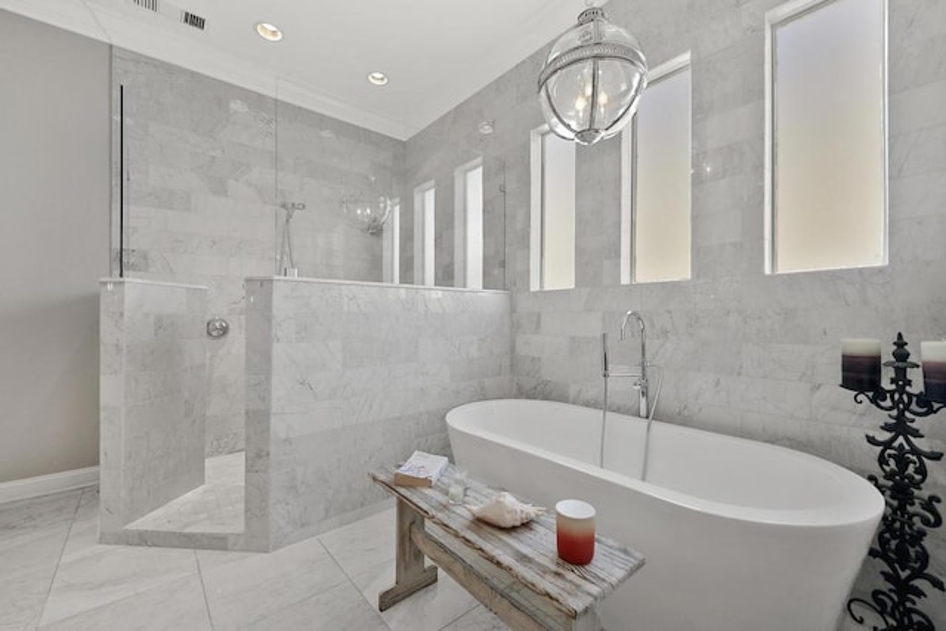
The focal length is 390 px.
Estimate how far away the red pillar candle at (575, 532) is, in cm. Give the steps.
Endpoints: (575, 499), (574, 565)
Actual size: about 17.3 cm
Apparent size = sqrt((575 - 574)^2 + (565 - 499)^2) = 66 px
Distance from the camera = focal length * actual size / apparent size = 390 * 17.3 / 66 = 102.2 cm
